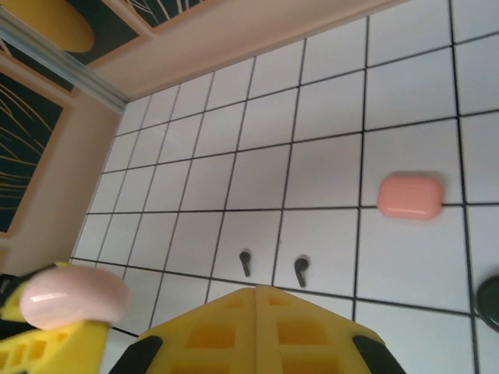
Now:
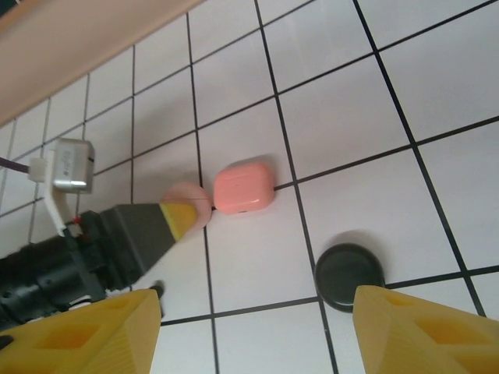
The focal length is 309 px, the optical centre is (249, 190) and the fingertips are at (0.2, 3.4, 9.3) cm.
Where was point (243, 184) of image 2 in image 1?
[413, 194]
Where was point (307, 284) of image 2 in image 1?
[460, 299]
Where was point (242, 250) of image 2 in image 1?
[395, 251]
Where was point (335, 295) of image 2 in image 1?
[496, 315]
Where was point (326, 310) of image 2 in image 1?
[477, 326]
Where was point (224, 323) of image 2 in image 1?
[366, 308]
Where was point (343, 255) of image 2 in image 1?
out of view
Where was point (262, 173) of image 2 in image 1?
[433, 189]
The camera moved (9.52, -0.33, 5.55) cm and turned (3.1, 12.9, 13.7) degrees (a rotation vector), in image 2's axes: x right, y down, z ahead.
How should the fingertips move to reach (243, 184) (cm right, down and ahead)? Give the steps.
Same point in image 1: (413, 194)
Lens distortion: small
With the camera's turn undone = (413, 194) rotated by (-3.1, -12.9, -13.7) degrees = (331, 182)
Parallax in x = 331 - 243 = 88 px
Pixels from centre = 331 - 249 = 82 px
Depth = (focal length * move right - pixels from centre * move ahead) / parallax = (309 * 9.52 - 82 * 5.55) / 88 = (2941.68 - 455.1) / 88 = 2486.58 / 88 = 28.3 cm
Right of the camera = (x - centre x) * depth / focal length = (243 - 249) * 28.3 / 309 = -0.5 cm
Down from the camera = (y - centre y) * depth / focal length = (184 - 190) * 28.3 / 309 = -0.5 cm
From the fingertips = (right, down, depth) - fingertips = (-0.5, -0.5, 28.3) - (0.2, 3.4, 9.3) = (-0.7, -3.9, 19.0) cm
Between the fingers? no
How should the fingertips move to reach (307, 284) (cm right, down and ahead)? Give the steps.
Same point in image 1: (460, 299)
Lens distortion: small
With the camera's turn undone = (460, 299) rotated by (-3.1, -12.9, -13.7) degrees = (392, 263)
Parallax in x = 392 - 307 = 85 px
Pixels from centre = 392 - 249 = 143 px
Depth = (focal length * move right - pixels from centre * move ahead) / parallax = (309 * 9.52 - 143 * 5.55) / 85 = (2941.68 - 793.65) / 85 = 2148.03 / 85 = 25.3 cm
Right of the camera = (x - centre x) * depth / focal length = (307 - 249) * 25.3 / 309 = 4.7 cm
Down from the camera = (y - centre y) * depth / focal length = (284 - 190) * 25.3 / 309 = 7.7 cm
From the fingertips = (right, down, depth) - fingertips = (4.7, 7.7, 25.3) - (0.2, 3.4, 9.3) = (4.5, 4.3, 16.0) cm
Between the fingers? no
